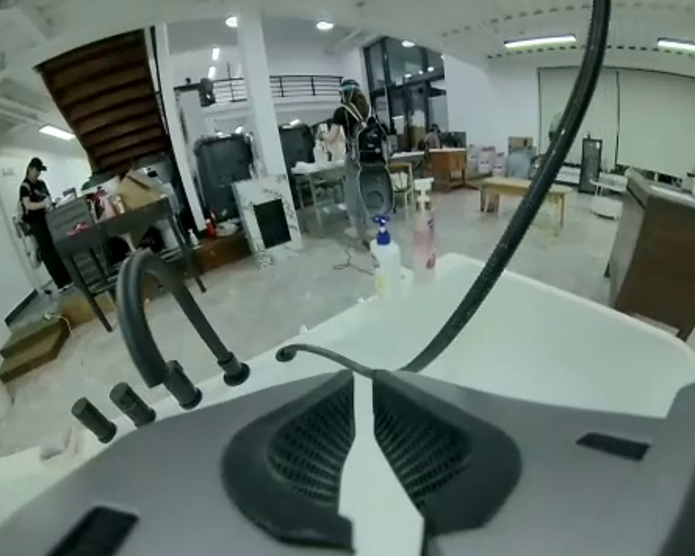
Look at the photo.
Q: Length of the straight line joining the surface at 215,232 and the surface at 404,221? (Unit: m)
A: 2.13 m
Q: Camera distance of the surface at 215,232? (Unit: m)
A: 2.24 m
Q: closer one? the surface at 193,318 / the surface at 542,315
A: the surface at 193,318
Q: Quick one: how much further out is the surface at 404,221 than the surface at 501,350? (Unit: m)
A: 2.16 m
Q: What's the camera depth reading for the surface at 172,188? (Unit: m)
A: 2.41 m
